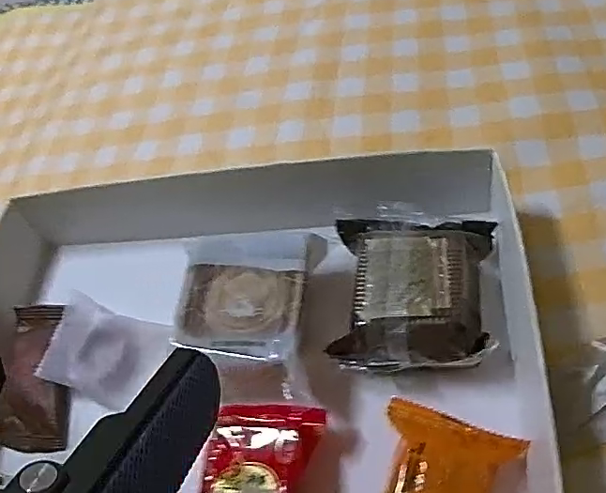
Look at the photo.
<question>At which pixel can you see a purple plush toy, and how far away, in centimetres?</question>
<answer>I'd need a view that shows the purple plush toy, and this one doesn't.</answer>
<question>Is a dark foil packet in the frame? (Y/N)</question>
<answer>Y</answer>
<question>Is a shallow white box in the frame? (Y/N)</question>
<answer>Y</answer>
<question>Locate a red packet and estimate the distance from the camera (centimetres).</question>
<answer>(251, 485), 23.4 cm</answer>
